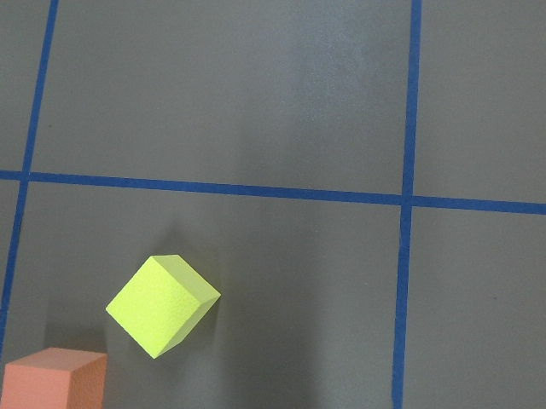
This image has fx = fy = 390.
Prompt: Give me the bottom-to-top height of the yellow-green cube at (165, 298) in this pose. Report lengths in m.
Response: about 0.063 meters

